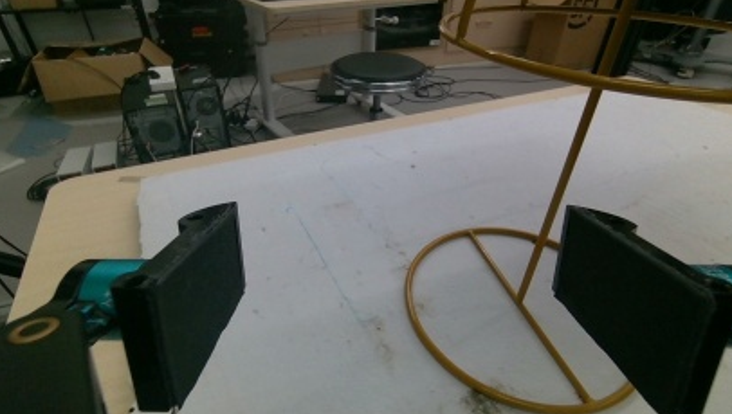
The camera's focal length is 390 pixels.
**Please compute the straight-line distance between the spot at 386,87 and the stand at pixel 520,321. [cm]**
Roughly 101.0 cm

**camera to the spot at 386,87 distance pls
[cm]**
Roughly 116.9 cm

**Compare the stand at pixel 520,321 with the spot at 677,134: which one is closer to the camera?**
The stand at pixel 520,321

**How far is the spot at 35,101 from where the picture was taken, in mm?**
Roughly 2325 mm

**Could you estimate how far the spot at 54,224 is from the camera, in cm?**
Roughly 35.4 cm

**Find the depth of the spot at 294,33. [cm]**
Roughly 201.6 cm

